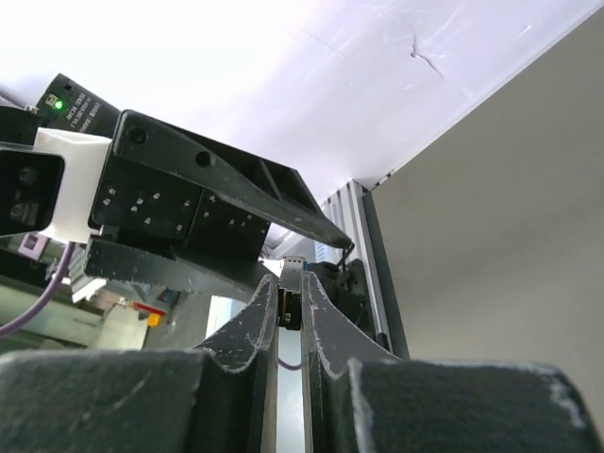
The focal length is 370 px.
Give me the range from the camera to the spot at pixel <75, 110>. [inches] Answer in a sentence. The distance between the lens and the spot at pixel <75, 110> is 9.2 inches.
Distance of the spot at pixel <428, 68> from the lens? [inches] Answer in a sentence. Along the camera's viewing axis, the spot at pixel <428, 68> is 25.0 inches out.
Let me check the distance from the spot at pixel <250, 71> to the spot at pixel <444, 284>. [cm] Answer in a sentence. The 3D distance between the spot at pixel <250, 71> and the spot at pixel <444, 284> comes to 47.3 centimetres.
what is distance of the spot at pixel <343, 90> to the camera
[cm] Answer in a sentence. From where the picture was taken, the spot at pixel <343, 90> is about 66.6 centimetres away.
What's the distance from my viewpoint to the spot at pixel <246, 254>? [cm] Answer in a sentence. Relative to the camera, the spot at pixel <246, 254> sits at a depth of 23.1 centimetres.
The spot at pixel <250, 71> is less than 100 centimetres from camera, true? Yep.
